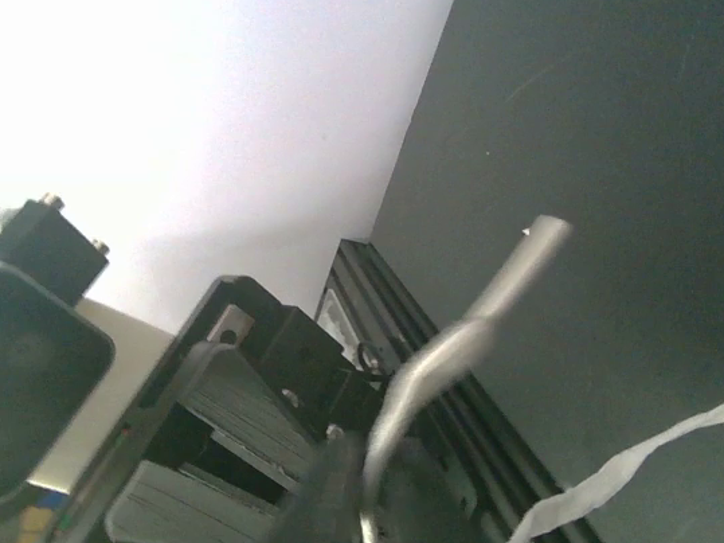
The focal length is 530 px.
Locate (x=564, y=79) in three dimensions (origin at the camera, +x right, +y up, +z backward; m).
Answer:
(0.134, 0.126, -0.348)

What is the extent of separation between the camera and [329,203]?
669 mm

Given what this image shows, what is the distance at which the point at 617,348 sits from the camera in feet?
0.903

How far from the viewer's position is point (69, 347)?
0.377 ft

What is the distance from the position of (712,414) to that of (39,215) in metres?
0.258

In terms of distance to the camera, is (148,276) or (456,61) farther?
(148,276)

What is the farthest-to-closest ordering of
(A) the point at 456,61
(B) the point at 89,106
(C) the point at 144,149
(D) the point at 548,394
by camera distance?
(C) the point at 144,149 > (B) the point at 89,106 > (A) the point at 456,61 > (D) the point at 548,394

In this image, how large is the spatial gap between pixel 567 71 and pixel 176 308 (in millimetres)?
530

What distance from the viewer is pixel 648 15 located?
294 millimetres

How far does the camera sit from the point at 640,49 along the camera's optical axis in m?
0.296

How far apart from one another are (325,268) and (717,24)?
1.701ft

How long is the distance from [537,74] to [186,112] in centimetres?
37.7

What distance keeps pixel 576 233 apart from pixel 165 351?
0.250m

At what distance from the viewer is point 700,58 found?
260mm

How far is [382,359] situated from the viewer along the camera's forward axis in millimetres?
508

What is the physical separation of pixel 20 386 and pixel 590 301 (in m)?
0.276

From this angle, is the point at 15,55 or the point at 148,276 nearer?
the point at 15,55

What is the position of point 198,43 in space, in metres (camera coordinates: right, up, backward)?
(-0.172, 0.238, -0.550)

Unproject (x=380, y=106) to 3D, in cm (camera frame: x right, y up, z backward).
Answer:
(2.2, 19.6, -63.0)

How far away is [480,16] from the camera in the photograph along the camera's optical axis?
18.36 inches

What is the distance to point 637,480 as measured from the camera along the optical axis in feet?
0.822

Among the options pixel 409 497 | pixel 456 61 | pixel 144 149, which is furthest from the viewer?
pixel 144 149

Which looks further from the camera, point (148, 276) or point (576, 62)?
point (148, 276)
